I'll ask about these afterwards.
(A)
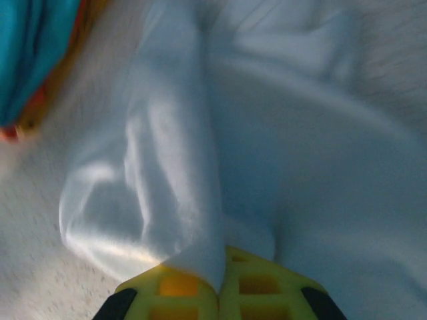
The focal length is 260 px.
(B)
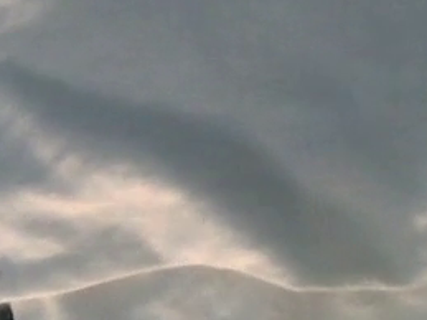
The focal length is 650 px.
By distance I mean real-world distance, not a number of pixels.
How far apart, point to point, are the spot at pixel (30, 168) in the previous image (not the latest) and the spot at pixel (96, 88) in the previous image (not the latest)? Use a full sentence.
As the crow flies, the spot at pixel (30, 168) in the previous image (not the latest) to the spot at pixel (96, 88) in the previous image (not the latest) is 11.1 cm.
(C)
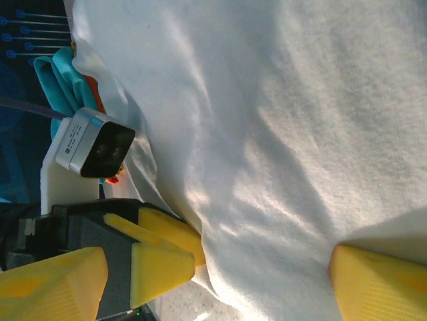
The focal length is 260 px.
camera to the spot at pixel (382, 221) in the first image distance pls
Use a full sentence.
As far as I can tell, the spot at pixel (382, 221) in the first image is 16.5 cm from the camera.
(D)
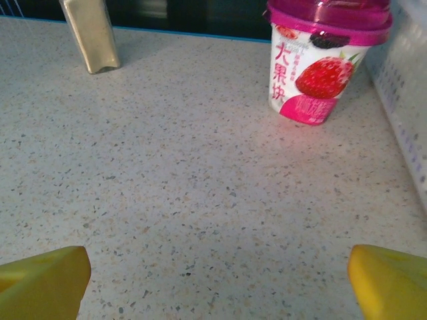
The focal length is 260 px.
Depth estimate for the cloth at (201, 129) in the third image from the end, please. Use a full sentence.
The z-distance from the camera to the cloth at (201, 129) in the third image from the end is 18.6 cm.
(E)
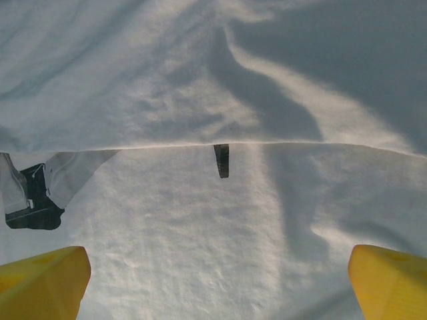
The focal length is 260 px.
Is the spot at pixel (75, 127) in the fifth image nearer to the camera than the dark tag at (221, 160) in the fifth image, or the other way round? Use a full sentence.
In the comparison between the dark tag at (221, 160) in the fifth image and the spot at pixel (75, 127) in the fifth image, the closer to the camera is the dark tag at (221, 160) in the fifth image.
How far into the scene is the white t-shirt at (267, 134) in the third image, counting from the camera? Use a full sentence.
The range from the camera to the white t-shirt at (267, 134) in the third image is 10.9 cm.
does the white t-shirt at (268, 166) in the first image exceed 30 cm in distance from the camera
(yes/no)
no
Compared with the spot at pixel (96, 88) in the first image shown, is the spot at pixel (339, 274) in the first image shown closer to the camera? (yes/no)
yes
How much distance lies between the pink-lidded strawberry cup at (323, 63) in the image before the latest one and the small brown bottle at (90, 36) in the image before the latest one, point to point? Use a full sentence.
The 3D distance between the pink-lidded strawberry cup at (323, 63) in the image before the latest one and the small brown bottle at (90, 36) in the image before the latest one comes to 24.8 cm.
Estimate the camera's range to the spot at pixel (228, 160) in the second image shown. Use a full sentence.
Seen from the camera, the spot at pixel (228, 160) in the second image shown lies at a depth of 18.5 cm.
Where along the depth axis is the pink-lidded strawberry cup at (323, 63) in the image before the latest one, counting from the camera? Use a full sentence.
The estimated depth of the pink-lidded strawberry cup at (323, 63) in the image before the latest one from the camera is 20.5 cm.
